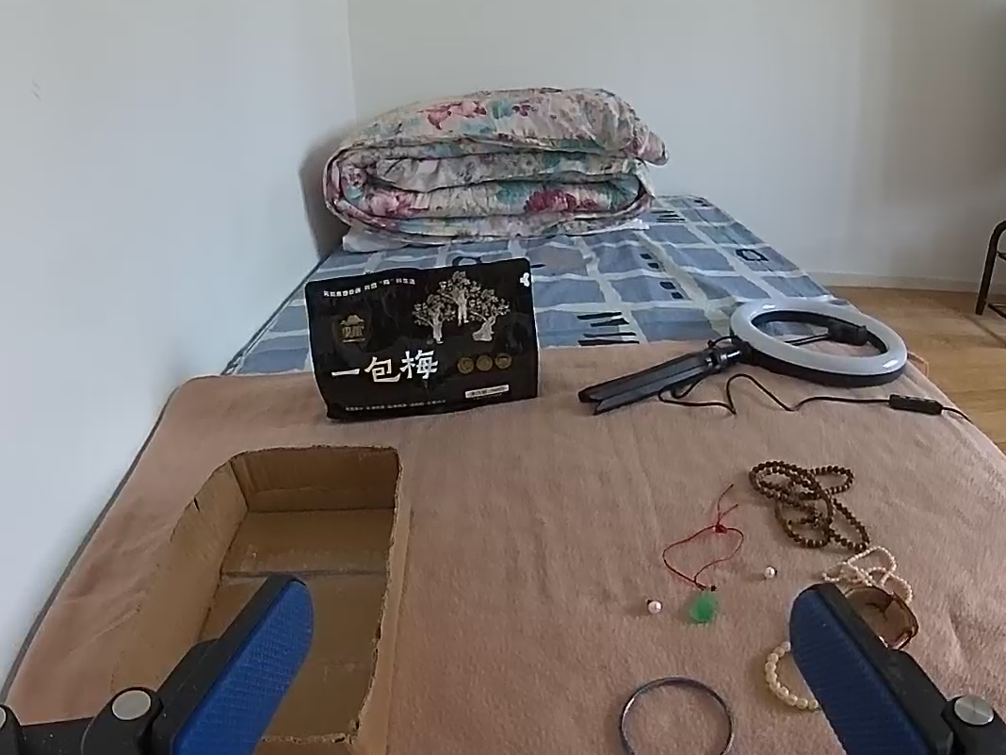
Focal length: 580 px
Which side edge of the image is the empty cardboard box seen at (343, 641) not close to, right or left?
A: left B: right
B
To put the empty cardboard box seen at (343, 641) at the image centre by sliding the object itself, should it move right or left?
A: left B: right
B
